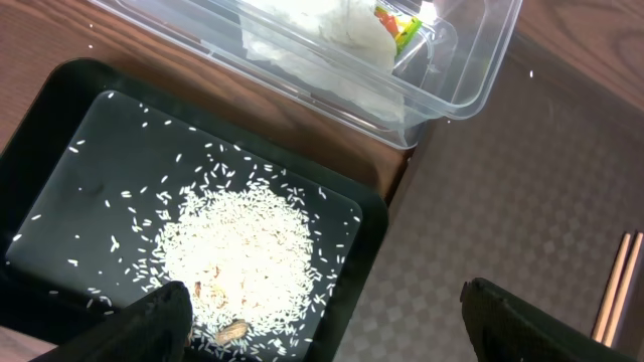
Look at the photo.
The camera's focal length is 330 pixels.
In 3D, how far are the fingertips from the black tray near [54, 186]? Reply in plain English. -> Around 27.1 centimetres, I'd say.
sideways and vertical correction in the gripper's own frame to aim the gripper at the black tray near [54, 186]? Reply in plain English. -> Shift 21.4 centimetres left and 4.5 centimetres down.
